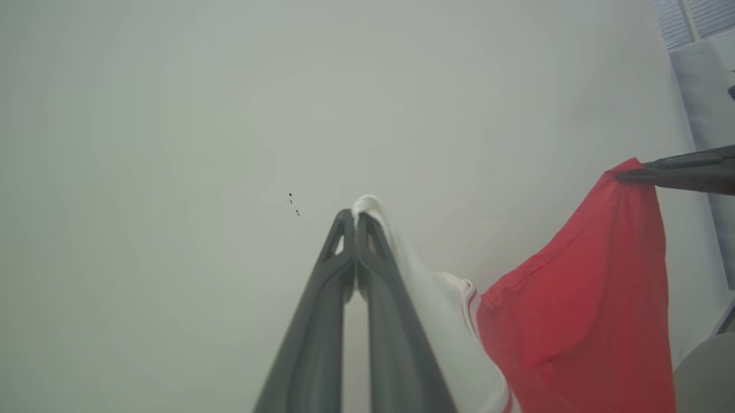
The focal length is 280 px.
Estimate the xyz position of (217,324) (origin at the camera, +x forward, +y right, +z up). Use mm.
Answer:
(360, -195, -166)

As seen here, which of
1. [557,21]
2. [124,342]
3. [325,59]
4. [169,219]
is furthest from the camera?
[557,21]

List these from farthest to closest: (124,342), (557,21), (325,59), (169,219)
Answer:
1. (557,21)
2. (325,59)
3. (169,219)
4. (124,342)

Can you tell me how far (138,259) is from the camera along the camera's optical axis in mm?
363

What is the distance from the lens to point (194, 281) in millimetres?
382

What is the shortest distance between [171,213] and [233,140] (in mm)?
142

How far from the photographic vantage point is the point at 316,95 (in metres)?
0.468

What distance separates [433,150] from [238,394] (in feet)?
1.551

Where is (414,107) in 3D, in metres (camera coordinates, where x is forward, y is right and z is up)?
(0.504, 0.083, 0.161)

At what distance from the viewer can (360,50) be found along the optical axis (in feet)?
1.592

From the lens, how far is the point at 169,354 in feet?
1.100

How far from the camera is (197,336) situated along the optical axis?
346 mm

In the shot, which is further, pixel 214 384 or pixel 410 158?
pixel 410 158

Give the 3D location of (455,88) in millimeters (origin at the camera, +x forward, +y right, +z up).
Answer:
(523, 162, 203)

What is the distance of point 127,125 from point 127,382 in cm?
34.9

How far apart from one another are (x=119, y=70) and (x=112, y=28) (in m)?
0.069

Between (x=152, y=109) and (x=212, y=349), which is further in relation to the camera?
(x=152, y=109)

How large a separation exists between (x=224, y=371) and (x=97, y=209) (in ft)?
0.939

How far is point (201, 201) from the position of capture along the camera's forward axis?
1.395ft

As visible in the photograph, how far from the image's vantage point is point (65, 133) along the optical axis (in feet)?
1.281

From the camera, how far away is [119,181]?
39.3 cm

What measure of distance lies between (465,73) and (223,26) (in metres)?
0.427
